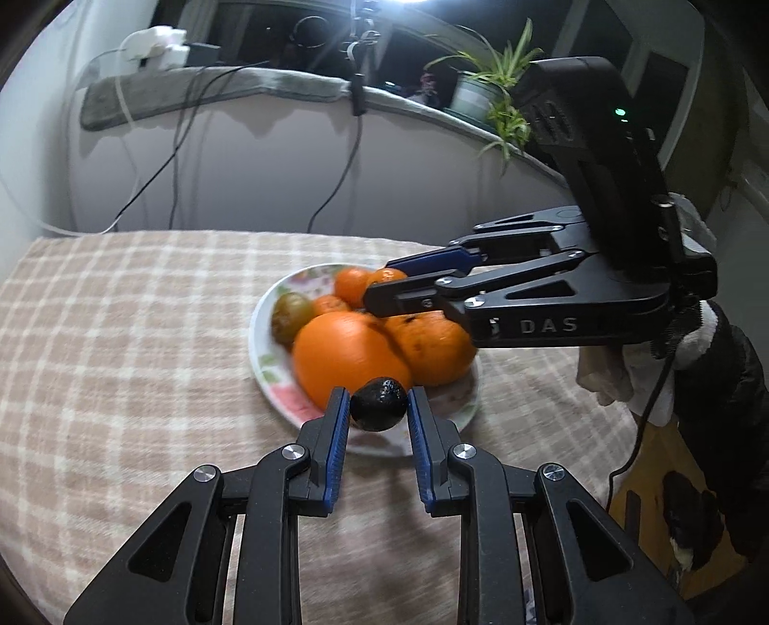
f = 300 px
> To get the potted plant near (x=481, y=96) sharp after focusing on the small dark round fruit near (x=378, y=404), would the focus have to move closer in?
no
> Moving straight at a fixed speed, which of the potted plant or the small dark round fruit near (x=378, y=404) would take the camera fewer seconds to touch?
the small dark round fruit
